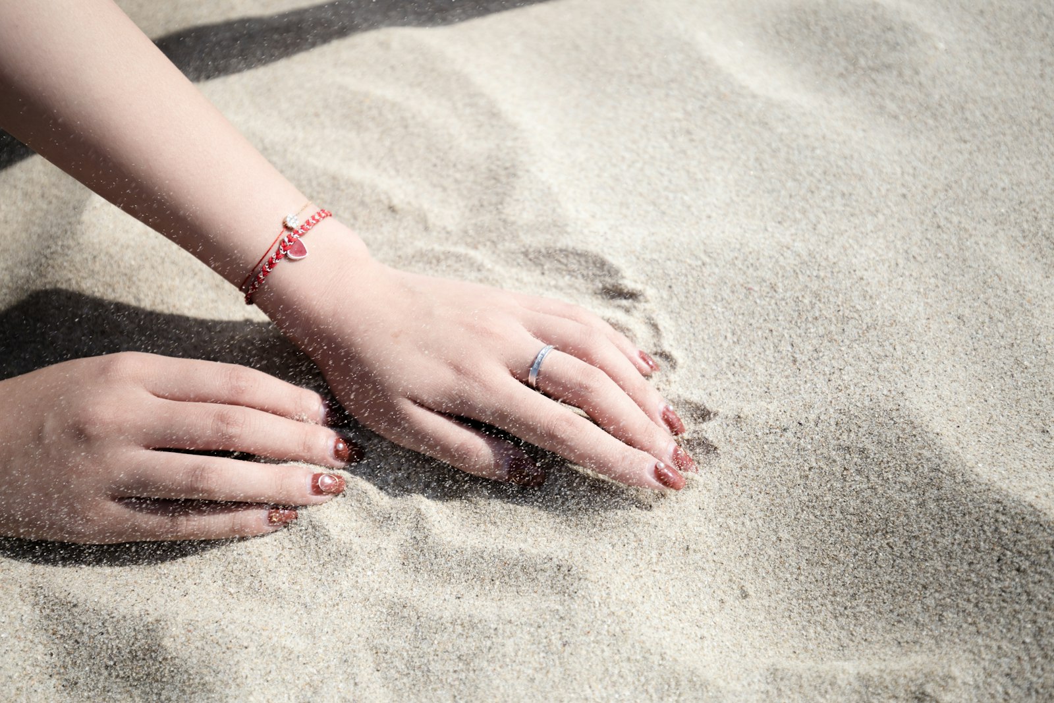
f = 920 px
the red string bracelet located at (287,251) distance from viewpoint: 388 millimetres
